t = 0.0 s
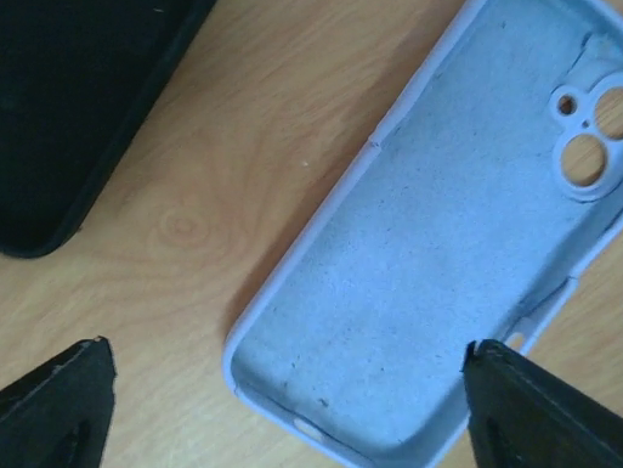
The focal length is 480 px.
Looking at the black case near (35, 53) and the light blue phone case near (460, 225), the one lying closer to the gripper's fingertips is the light blue phone case.
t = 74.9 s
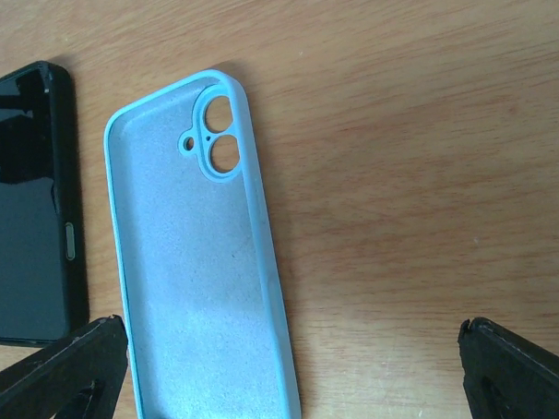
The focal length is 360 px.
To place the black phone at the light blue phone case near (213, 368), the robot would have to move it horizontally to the right in the image.
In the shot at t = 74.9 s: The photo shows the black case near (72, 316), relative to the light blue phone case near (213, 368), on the left.
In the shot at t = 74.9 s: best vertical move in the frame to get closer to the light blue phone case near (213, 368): down
